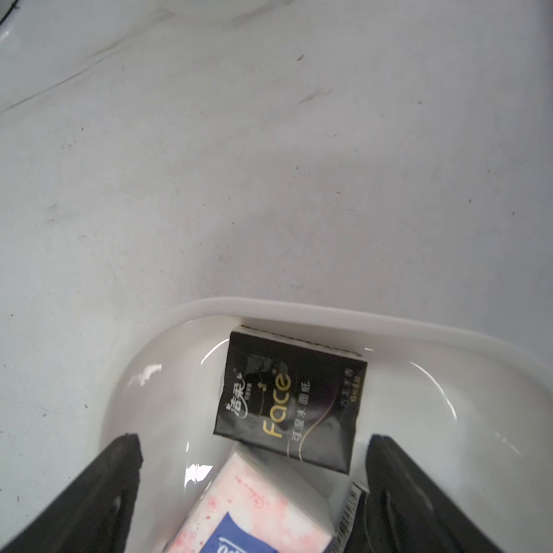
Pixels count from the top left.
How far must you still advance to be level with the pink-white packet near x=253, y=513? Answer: 0.5 inches
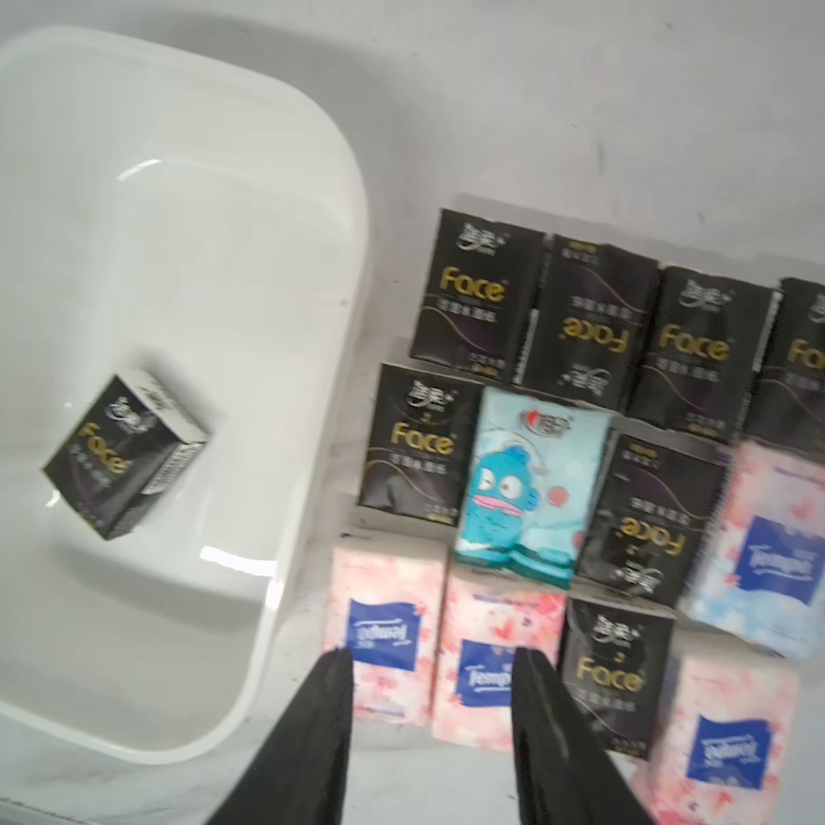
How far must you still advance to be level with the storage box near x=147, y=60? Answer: 5.4 inches
